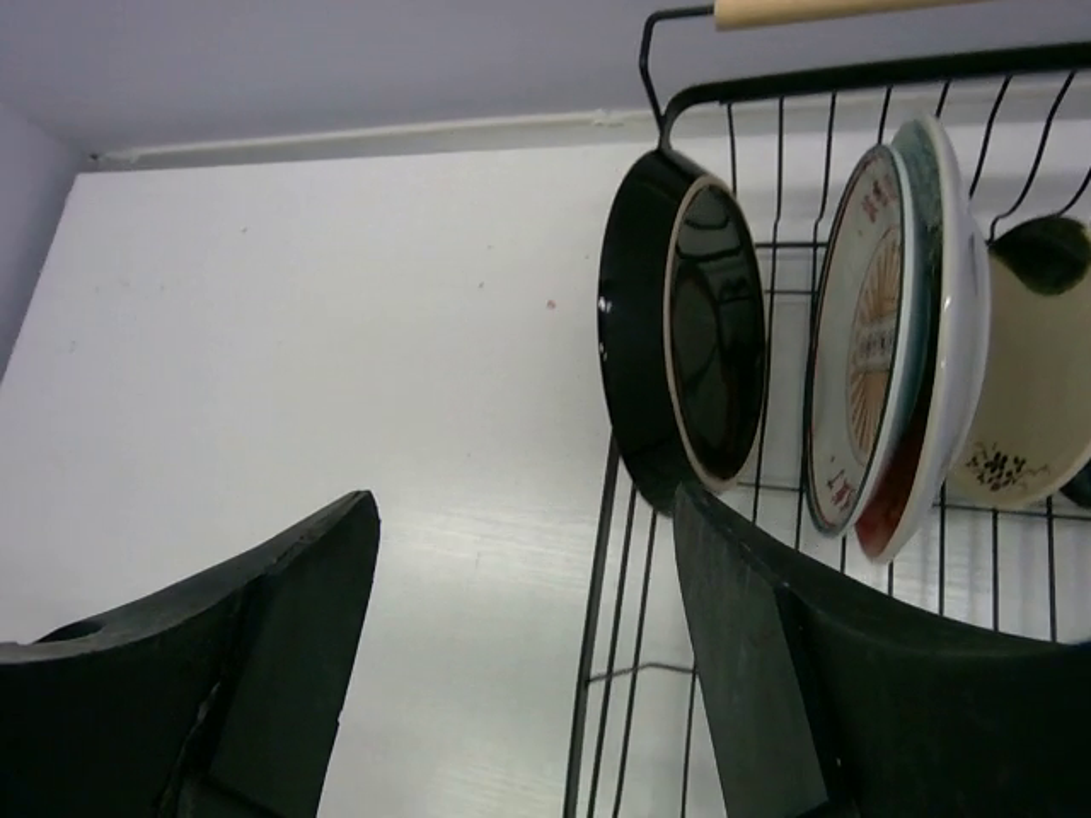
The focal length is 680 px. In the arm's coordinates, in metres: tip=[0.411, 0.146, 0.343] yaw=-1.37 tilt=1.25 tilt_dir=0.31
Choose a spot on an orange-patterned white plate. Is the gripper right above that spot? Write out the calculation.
Orange-patterned white plate: at (861, 350)
Spot straight below the gripper: (692, 606)
Gap right in the image ≈ 0.111 m
Gap up in the image ≈ 0.122 m
Image right, in the arm's axes = (cos(yaw), sin(yaw)) = (cos(-1.37), sin(-1.37)) = (0.199, -0.980)
Image up, in the arm's axes = (-sin(yaw), cos(yaw)) = (0.980, 0.199)
Move = gap right · image right + gap up · image up = 0.111 · (0.199, -0.980) + 0.122 · (0.980, 0.199) = (0.142, -0.085) m
New position = tip + move = (0.411, 0.146) + (0.142, -0.085) = (0.553, 0.061) m
Distance to move = √(0.142² + (-0.085)²) = 0.165 m
Lined up (within 0.02 m)? 0.165 ≥ 0.02, so no
